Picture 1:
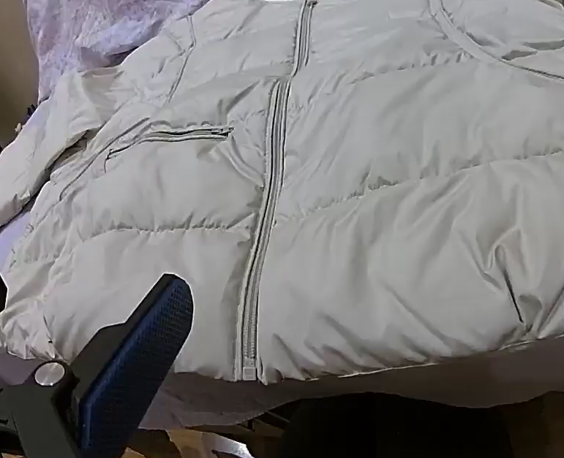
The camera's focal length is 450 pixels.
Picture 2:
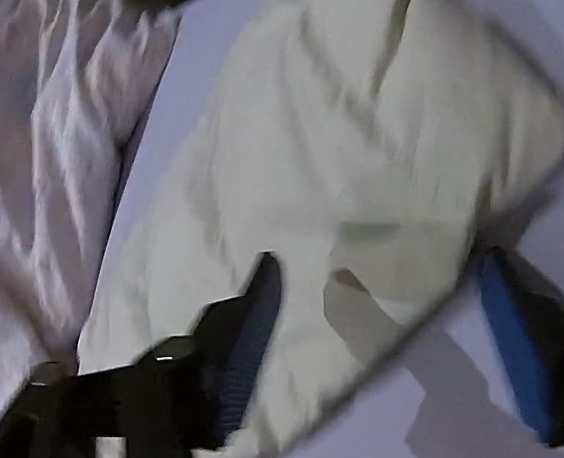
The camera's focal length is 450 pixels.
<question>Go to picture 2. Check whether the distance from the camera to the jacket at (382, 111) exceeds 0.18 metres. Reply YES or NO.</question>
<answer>NO</answer>
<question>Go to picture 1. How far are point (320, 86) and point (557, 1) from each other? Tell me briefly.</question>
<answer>Point (320, 86) and point (557, 1) are 0.211 metres apart.</answer>
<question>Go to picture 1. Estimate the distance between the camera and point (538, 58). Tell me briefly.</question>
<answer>Point (538, 58) sits 0.251 metres from the camera.</answer>
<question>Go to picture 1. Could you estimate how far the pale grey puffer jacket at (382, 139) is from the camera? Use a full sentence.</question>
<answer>As far as I can tell, the pale grey puffer jacket at (382, 139) is 0.260 metres from the camera.</answer>
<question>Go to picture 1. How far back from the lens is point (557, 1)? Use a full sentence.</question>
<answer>The estimated depth of point (557, 1) from the camera is 0.278 metres.</answer>
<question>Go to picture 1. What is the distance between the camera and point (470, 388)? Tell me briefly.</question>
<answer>The camera's distance to point (470, 388) comes out to 0.225 metres.</answer>
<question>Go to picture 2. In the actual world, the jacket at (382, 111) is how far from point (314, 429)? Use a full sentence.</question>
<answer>The 3D distance between the jacket at (382, 111) and point (314, 429) comes to 0.120 metres.</answer>
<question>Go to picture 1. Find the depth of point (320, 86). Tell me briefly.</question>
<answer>In camera coordinates, point (320, 86) has a depth of 0.332 metres.</answer>
